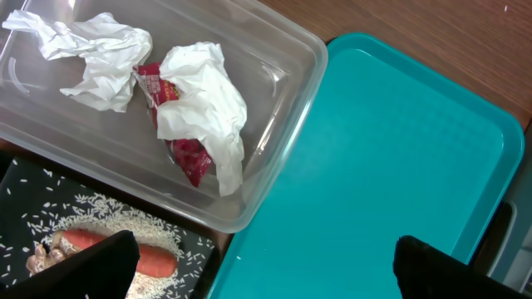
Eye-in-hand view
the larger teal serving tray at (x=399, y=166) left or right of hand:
right
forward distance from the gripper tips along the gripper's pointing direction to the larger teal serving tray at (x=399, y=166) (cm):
24
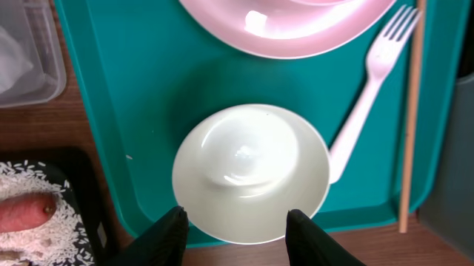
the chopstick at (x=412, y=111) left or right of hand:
right
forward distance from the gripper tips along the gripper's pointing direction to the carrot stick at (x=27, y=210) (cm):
8
